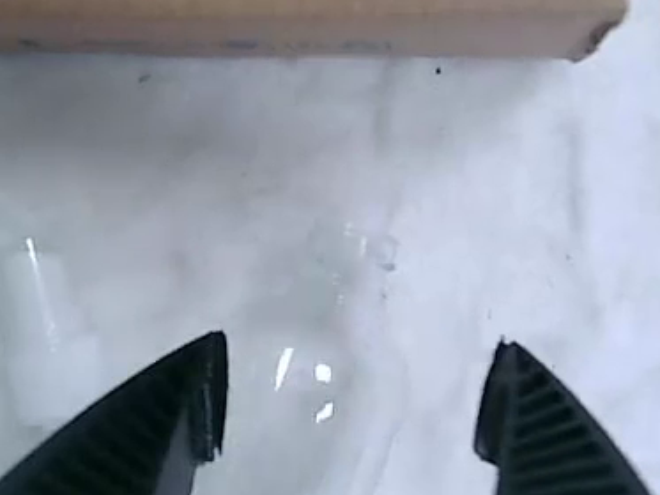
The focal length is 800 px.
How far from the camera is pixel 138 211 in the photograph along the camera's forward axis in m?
0.19

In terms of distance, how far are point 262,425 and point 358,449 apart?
0.02 meters

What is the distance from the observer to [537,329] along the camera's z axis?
0.586 ft

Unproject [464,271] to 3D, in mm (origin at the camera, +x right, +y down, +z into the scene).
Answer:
(30, 5, 180)

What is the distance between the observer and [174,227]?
0.19 metres

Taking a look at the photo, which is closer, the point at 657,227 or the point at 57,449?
the point at 57,449

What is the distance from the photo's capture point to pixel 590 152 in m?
0.17

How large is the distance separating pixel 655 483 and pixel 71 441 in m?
0.13

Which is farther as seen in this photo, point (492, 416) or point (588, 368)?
point (588, 368)

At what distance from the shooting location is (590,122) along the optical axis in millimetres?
174

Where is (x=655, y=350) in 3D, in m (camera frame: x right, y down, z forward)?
(0.070, 0.022, 0.175)

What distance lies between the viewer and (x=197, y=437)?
123 mm

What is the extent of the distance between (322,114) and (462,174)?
0.03 m

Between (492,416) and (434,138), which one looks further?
(434,138)

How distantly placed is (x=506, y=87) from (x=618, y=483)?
9.9cm

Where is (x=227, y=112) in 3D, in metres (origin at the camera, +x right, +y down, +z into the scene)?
(-0.024, -0.032, 0.187)

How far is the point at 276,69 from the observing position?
184 millimetres

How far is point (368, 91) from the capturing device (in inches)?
7.13

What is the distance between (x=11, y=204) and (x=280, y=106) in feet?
0.24

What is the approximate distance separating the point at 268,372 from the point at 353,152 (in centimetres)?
5.6

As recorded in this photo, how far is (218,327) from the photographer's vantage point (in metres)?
0.19
